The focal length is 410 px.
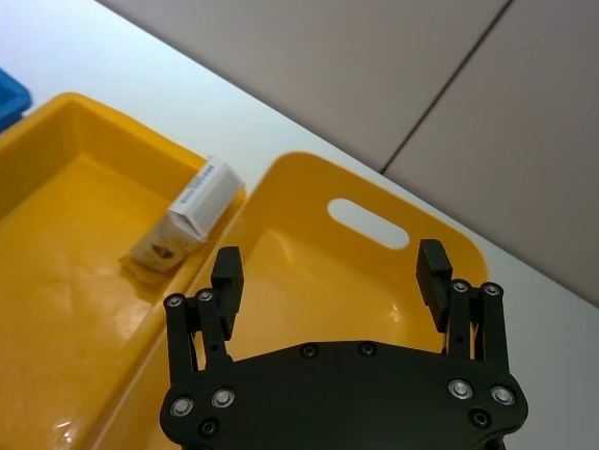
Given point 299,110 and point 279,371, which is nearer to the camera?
point 279,371

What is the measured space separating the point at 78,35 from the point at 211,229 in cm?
32.5

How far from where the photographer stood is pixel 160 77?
46.3cm

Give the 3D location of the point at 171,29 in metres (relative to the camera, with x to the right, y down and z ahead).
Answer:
(-0.153, -0.235, 0.487)

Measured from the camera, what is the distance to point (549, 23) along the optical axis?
0.30 metres

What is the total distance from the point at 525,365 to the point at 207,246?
368 mm

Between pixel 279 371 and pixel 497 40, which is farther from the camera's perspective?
pixel 497 40

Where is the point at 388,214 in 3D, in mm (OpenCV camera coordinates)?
(75, -9, 338)

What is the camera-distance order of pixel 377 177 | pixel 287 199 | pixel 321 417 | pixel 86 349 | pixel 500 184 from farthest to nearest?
1. pixel 377 177
2. pixel 500 184
3. pixel 287 199
4. pixel 86 349
5. pixel 321 417

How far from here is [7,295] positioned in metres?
0.31

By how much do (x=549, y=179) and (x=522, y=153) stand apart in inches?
1.62

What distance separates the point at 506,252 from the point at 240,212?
0.38 meters

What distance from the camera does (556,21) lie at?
0.30m

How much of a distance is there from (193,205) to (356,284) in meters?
0.20

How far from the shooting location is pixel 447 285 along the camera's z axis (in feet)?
0.51

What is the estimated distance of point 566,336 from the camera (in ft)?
1.56

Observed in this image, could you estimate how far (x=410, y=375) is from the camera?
0.11m

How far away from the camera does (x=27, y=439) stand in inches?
10.64

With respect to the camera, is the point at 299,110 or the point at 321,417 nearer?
the point at 321,417

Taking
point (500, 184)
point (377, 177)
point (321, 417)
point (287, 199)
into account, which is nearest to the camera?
point (321, 417)

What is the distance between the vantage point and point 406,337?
38.7cm

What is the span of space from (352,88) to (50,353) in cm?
36.3

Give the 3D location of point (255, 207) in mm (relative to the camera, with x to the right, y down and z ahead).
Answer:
(-36, -15, 343)
